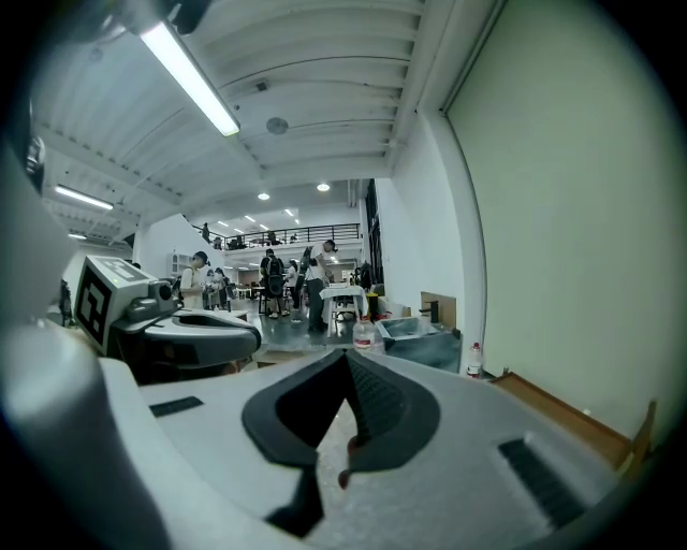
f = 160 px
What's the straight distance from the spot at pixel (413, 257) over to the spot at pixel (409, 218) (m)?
The Euclidean distance from the spot at pixel (413, 257) to the spot at pixel (409, 218) measures 0.48 meters.
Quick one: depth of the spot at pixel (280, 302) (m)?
Seen from the camera, the spot at pixel (280, 302) lies at a depth of 4.01 meters.
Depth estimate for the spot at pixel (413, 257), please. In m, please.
The distance from the camera to the spot at pixel (413, 257) is 1.81 meters.
